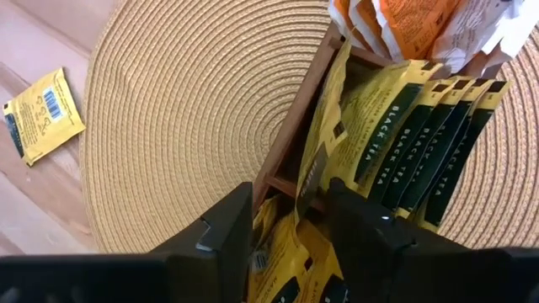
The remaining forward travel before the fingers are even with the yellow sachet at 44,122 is 13.0 centimetres.
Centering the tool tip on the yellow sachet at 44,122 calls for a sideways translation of 20.2 centimetres to the left.
